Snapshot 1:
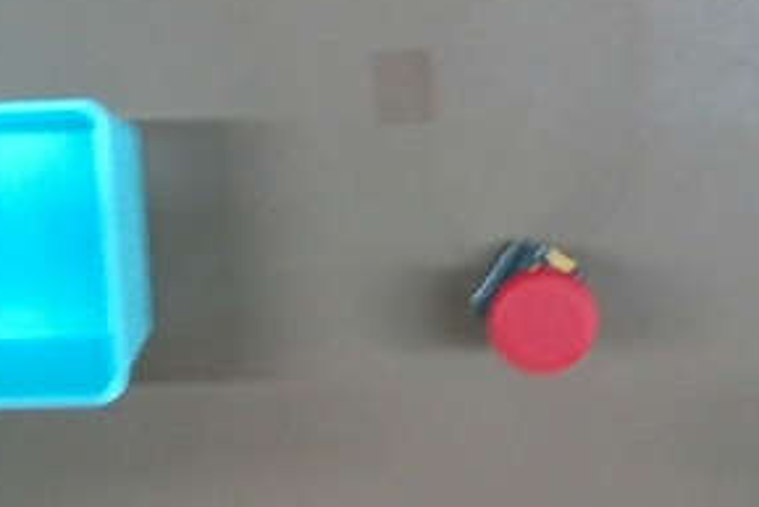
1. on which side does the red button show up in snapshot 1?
right
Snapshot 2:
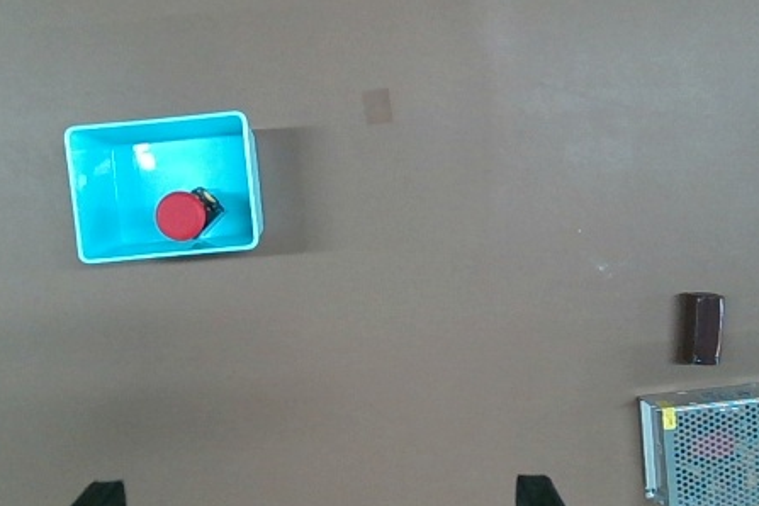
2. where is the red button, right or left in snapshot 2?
left
